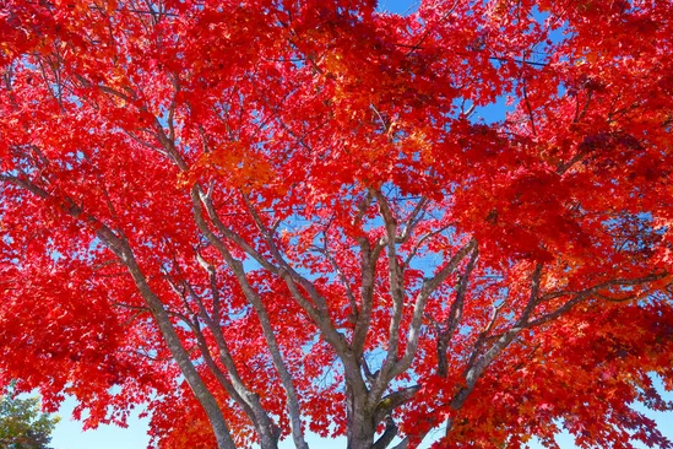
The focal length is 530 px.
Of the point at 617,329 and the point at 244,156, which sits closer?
the point at 244,156

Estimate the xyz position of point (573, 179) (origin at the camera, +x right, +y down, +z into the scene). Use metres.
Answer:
(3.89, -0.74, 8.74)

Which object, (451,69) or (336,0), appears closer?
(336,0)

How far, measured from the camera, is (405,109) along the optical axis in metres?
8.25

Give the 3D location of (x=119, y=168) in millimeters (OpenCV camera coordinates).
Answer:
(-4491, -1155, 11018)

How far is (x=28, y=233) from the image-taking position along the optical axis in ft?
35.9

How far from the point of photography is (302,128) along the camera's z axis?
10.9 meters

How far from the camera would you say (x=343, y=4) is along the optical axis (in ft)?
23.2

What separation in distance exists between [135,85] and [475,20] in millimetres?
6214

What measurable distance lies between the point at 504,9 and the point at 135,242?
30.2 ft

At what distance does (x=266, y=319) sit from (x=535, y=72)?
6.34m

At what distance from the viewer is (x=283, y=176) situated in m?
9.83

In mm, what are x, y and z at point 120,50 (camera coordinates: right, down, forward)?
(-3780, -3039, 9332)

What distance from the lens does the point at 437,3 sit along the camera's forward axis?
10.1m

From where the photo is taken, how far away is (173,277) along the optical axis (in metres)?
12.3

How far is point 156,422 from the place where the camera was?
553 inches

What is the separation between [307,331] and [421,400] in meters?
4.91

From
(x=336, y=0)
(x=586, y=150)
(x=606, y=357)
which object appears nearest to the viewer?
(x=336, y=0)

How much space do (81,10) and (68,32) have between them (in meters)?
0.74

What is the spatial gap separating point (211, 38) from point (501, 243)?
5.59 m

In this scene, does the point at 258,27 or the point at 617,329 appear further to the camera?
the point at 617,329

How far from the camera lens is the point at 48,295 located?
384 inches

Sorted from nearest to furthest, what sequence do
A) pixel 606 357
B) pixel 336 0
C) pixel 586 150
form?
pixel 336 0, pixel 586 150, pixel 606 357
